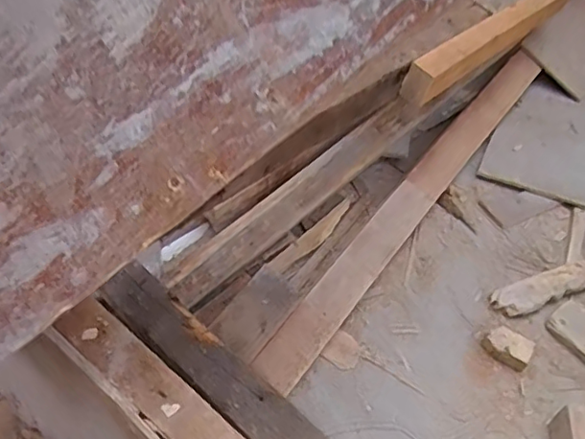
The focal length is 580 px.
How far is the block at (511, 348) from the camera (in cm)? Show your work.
Endpoints: (485, 334), (530, 359)
Real size ≈ 6.7 cm
Size in pixels = √((530 - 485)² + (359 - 334)²) = 51 px
Distance = focal length · real size / size in pixels = 580 · 6.7 / 51 = 76.2 cm
